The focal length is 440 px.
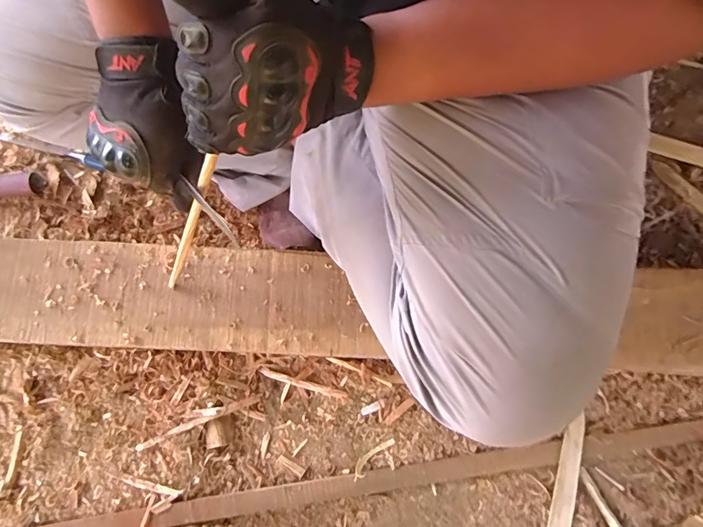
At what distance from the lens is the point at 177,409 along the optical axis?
1.710 feet

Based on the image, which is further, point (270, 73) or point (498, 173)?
point (498, 173)

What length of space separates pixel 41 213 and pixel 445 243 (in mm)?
516

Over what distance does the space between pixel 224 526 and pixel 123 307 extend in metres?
0.282

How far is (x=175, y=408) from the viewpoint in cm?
52.1

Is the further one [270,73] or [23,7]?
[23,7]

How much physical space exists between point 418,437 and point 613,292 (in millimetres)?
285

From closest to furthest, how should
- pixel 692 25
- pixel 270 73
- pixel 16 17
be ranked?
1. pixel 270 73
2. pixel 692 25
3. pixel 16 17

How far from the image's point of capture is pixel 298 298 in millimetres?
505

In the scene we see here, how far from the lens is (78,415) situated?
1.655 feet

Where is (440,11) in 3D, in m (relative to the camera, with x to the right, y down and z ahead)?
(0.057, -0.166, 0.300)

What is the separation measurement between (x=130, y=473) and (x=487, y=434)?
16.25 inches

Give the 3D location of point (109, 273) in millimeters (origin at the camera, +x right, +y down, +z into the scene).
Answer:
(-284, 11, 488)

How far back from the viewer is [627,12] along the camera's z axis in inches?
11.68

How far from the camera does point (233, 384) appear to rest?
541 mm

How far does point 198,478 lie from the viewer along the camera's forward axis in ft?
1.671

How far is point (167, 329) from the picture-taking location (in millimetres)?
481

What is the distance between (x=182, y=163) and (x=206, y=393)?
0.297m

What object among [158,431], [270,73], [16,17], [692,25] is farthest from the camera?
[158,431]

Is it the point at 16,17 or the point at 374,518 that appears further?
the point at 374,518

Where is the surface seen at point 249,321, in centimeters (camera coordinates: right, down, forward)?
(-11.7, 6.6, 49.2)

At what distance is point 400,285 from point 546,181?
0.131 metres

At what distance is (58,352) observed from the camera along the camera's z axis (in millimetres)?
508
